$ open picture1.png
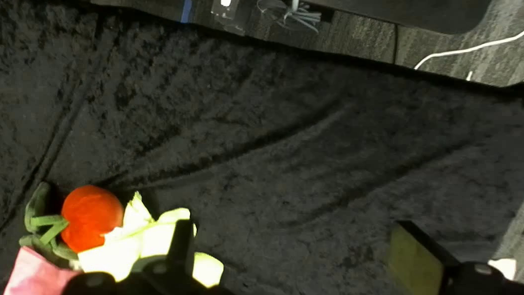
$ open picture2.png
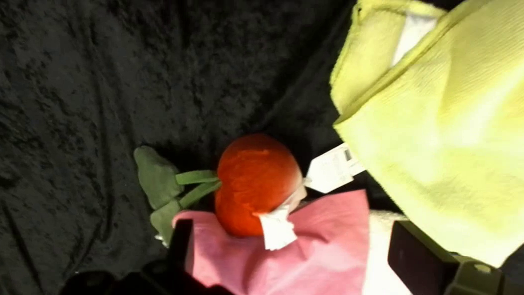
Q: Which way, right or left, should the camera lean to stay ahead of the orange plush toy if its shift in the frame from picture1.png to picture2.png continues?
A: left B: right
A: B
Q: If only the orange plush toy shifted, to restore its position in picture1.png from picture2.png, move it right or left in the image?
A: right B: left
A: B
